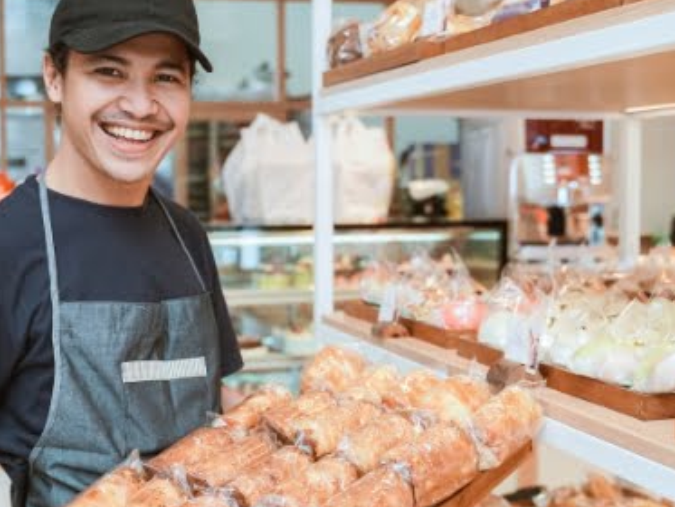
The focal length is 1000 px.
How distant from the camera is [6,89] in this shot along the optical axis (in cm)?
741

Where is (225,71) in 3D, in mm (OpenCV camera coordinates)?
(-856, -1383, 7592)

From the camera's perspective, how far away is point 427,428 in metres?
1.38

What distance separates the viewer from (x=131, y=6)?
54.4 inches

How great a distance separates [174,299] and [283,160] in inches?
103

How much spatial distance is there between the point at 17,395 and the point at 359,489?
599 millimetres

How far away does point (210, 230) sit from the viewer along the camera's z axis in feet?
13.2

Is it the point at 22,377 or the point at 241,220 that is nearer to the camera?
the point at 22,377

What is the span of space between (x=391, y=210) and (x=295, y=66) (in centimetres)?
284

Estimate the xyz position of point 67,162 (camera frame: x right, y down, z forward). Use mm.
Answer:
(-429, -146, 1571)

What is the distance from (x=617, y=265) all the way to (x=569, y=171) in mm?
1369

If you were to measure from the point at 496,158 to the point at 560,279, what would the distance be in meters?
3.13

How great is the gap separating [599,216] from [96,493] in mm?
4006

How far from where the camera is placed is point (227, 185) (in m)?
4.38

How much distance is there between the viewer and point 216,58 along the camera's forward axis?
7.64 metres

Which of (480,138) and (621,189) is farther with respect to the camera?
(480,138)

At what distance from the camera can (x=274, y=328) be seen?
182 inches

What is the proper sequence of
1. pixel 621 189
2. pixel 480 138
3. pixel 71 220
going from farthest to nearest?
pixel 480 138, pixel 621 189, pixel 71 220

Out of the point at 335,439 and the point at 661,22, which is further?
the point at 335,439

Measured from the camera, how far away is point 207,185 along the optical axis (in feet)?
24.3

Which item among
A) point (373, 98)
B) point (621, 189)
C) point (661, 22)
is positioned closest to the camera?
point (661, 22)

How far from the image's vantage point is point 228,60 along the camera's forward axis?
25.0ft

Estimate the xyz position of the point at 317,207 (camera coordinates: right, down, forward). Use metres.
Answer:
(-0.05, -0.10, 2.23)
